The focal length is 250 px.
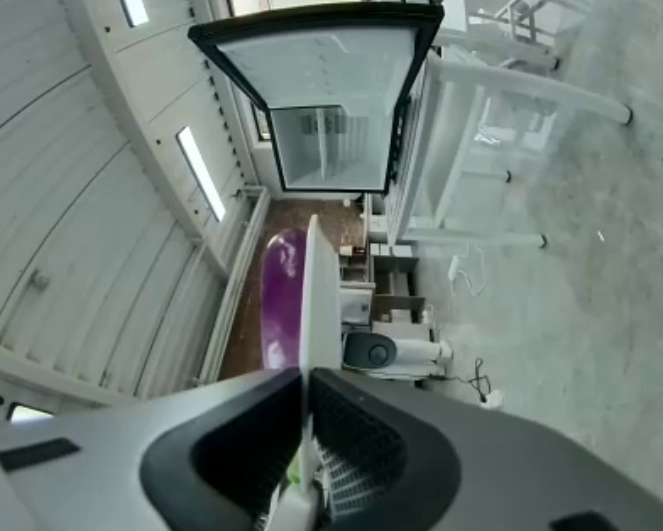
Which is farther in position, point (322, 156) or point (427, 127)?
point (322, 156)

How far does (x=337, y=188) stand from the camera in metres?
1.057

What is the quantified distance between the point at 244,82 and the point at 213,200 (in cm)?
250.6

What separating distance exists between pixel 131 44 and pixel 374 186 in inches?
101.33

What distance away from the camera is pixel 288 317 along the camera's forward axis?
143mm

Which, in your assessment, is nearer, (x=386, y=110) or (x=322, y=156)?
(x=386, y=110)

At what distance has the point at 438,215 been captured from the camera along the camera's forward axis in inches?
43.62

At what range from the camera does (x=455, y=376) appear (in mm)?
2007

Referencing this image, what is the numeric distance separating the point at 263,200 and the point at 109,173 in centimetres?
288.2

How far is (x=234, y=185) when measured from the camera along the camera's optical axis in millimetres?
3997

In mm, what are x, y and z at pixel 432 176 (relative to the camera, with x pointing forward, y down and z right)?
(1061, -389, 451)

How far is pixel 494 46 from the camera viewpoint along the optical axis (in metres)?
0.816

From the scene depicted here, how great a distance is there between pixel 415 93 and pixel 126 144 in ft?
7.816

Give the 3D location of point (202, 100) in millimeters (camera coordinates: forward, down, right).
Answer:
(2731, -2170, -1688)

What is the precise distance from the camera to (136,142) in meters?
1.753

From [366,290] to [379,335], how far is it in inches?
24.71

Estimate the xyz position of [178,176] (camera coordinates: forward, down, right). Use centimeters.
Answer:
(252.2, -100.7, -174.6)

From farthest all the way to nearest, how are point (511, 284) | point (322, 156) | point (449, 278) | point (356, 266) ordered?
1. point (356, 266)
2. point (449, 278)
3. point (511, 284)
4. point (322, 156)

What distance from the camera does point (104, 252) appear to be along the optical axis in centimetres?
165.2

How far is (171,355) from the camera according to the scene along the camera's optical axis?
8.530 feet

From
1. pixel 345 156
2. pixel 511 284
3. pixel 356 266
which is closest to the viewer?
pixel 345 156

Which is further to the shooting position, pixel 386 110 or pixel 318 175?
pixel 318 175

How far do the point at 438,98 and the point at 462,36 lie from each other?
629 mm
